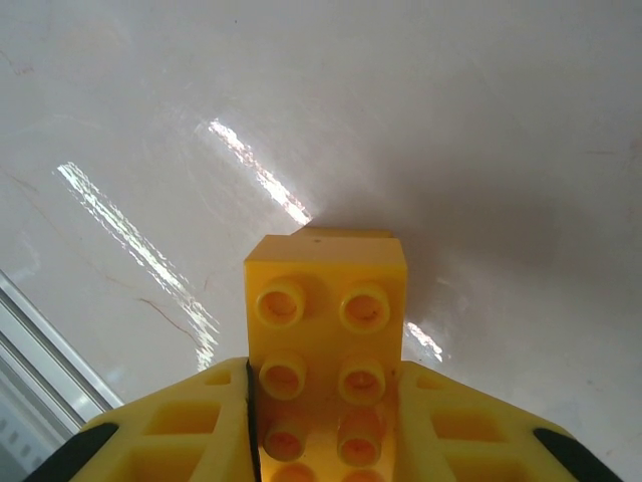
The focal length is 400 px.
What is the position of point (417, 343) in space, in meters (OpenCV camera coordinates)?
(0.034, 0.036, 0.136)

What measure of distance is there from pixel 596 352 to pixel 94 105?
0.643ft

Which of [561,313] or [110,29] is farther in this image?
[110,29]

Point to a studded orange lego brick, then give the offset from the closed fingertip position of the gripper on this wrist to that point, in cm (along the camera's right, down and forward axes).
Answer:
(326, 291), offset (0.0, -2.4, -1.9)

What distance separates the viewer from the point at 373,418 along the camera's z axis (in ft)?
0.266

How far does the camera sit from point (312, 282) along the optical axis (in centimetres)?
7.5

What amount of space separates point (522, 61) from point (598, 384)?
97 mm

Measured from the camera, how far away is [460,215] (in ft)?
0.388

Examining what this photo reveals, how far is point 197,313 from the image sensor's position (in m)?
0.168

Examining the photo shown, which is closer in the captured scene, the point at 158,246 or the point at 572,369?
the point at 572,369

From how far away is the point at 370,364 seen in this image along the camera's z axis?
76 millimetres

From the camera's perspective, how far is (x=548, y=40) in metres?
0.098

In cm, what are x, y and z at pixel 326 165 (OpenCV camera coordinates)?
(0.2, -2.5, 12.9)

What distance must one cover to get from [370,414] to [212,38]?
122mm

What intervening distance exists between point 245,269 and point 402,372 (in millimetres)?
40

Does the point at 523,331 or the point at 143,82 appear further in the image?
the point at 143,82

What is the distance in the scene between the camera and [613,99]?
3.83 inches

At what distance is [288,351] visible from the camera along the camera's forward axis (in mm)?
79
